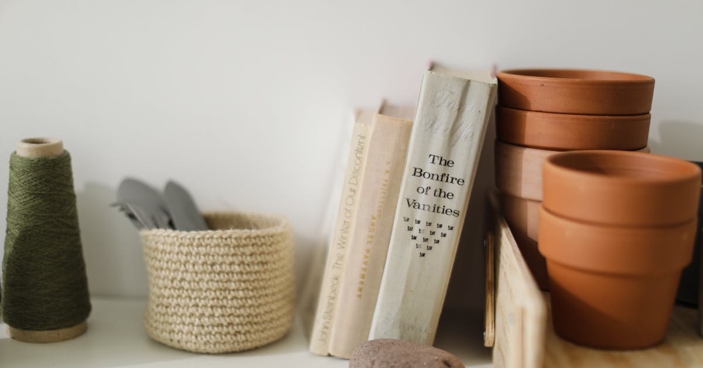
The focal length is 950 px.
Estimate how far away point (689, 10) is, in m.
0.923
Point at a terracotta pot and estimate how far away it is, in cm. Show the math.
Position in the image: (613, 279)
Edges: (548, 272), (676, 284)
Apparent span = √((676 − 548)² + (284 − 272)²) = 129 px
Physical span ≈ 9.6 cm
Distance from the camera = focal length × physical span / apparent span = 950 × 9.6 / 129 = 70.7 cm
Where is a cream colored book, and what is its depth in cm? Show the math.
Position in the image: (432, 203)
Edges: (400, 338), (461, 72)
Apparent span = √((461 − 400)² + (338 − 72)²) = 273 px
Physical span ≈ 22.9 cm
Distance from the camera = focal length × physical span / apparent span = 950 × 22.9 / 273 = 79.7 cm
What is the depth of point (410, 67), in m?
0.948
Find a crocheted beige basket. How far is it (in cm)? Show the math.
Position in the image: (221, 283)
Edges: (147, 306), (292, 261)
Apparent span = √((292 − 147)² + (306 − 261)²) = 152 px
Physical span ≈ 13.6 cm
Distance from the camera = focal length × physical span / apparent span = 950 × 13.6 / 152 = 85.0 cm
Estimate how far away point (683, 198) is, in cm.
68.4
